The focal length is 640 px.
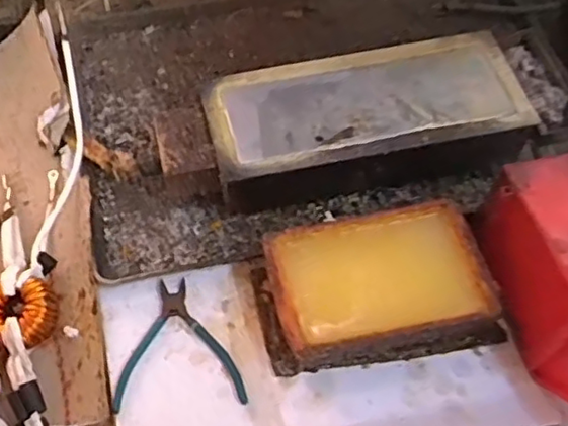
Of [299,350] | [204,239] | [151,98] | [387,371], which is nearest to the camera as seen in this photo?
[299,350]

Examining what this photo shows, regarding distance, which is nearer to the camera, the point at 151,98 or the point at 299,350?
the point at 299,350

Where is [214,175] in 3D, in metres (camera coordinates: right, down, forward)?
(-0.077, -0.040, 0.699)

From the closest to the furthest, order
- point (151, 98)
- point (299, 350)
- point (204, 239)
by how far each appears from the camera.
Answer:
point (299, 350) < point (204, 239) < point (151, 98)

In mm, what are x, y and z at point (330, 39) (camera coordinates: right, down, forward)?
(59, -226, 865)

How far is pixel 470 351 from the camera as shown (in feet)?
2.145

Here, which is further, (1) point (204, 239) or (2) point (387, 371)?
(1) point (204, 239)

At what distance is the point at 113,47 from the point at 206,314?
1.356ft

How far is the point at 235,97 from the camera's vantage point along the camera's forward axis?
27.77 inches

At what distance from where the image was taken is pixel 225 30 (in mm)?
886

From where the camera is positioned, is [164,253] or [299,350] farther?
[164,253]

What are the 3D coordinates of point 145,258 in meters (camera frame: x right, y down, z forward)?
(-0.153, 0.050, 0.691)

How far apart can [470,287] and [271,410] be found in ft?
0.732

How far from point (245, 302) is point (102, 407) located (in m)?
0.179

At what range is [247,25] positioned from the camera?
88.9 cm

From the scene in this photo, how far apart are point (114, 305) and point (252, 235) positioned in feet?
0.549

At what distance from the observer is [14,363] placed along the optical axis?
61.5cm

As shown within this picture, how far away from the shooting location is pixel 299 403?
614 millimetres

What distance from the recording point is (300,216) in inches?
28.72

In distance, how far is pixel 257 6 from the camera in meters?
0.910

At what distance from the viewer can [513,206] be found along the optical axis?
624mm

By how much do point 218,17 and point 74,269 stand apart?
41.7 centimetres

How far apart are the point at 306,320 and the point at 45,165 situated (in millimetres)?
381
